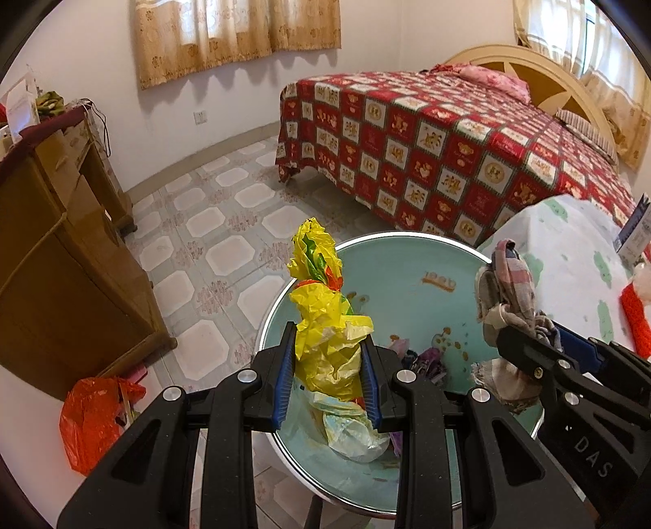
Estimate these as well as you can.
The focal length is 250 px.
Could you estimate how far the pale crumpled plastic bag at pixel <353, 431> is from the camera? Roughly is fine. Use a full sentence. The z-distance from the camera to the pale crumpled plastic bag at pixel <353, 431> is 22 cm.
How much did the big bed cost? I can't tell that from the photo.
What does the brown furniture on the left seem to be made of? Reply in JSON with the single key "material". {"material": "wood"}
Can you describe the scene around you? I'm in a bedroom with white walls, patterned curtains and a large bed against the far side. My black gripper is in front of a round, pale green surface with a metallic rim, where there are crumpled wrappers and bits of cloth. A brown wooden piece of furniture stands to the left, with a red plastic bag near it.
